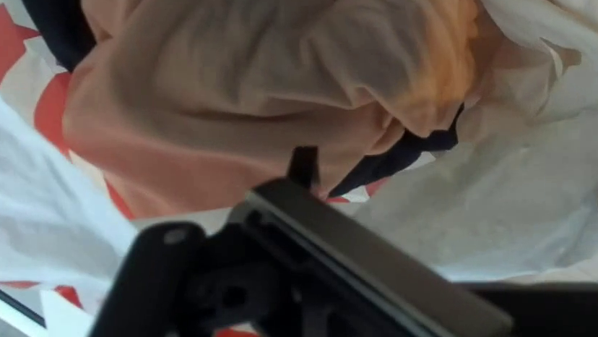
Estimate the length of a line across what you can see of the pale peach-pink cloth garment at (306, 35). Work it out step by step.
Physical span: about 19.2 cm
Opposite edges: (71, 85), (473, 1)
Span in the image = sqrt((473 - 71)^2 + (85 - 1)^2) = 411 px
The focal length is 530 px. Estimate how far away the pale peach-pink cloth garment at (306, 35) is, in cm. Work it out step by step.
Depth = focal length * physical span / span in the image = 530 * 19.2 / 411 = 24.8 cm
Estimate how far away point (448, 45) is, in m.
0.256
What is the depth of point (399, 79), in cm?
24.2
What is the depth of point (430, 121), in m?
0.253
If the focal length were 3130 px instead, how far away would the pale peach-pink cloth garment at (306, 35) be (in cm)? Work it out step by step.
Depth = focal length * physical span / span in the image = 3130 * 19.2 / 411 = 146.2 cm
